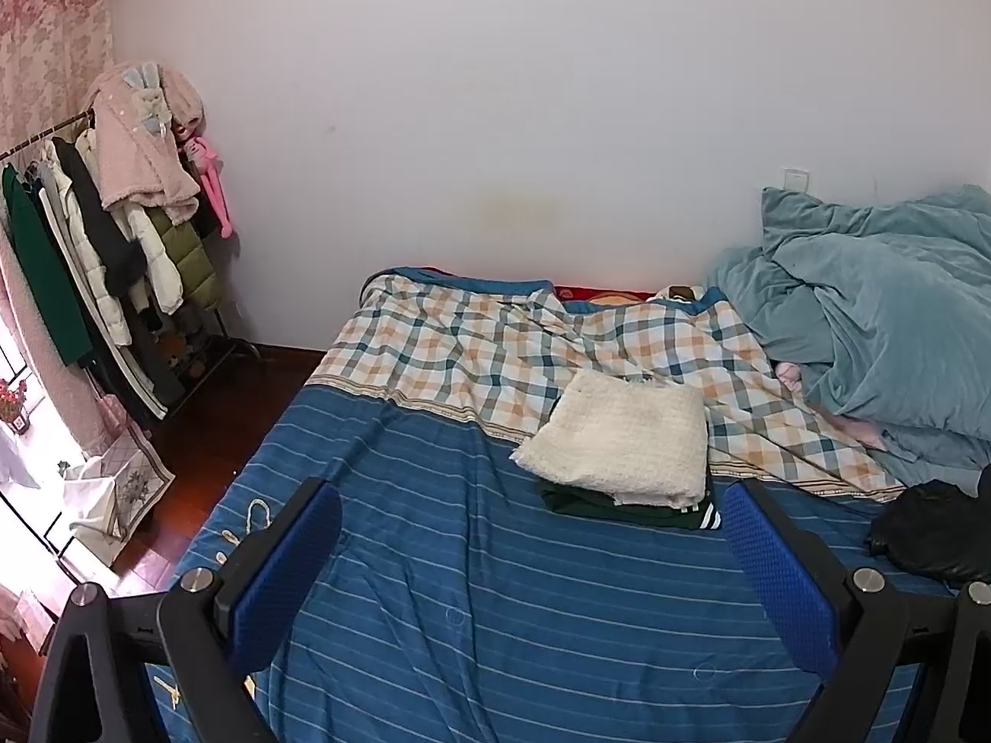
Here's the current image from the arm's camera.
| estimated width of the folded cream knit garment at (621, 449) (centimeters) | 31.1 |
| depth of the blue striped bedcover at (495, 626) (centimeters) | 62.9 |
| farther item, the folded dark green garment at (641, 514) vs the plaid sheet at (495, 352) | plaid sheet |
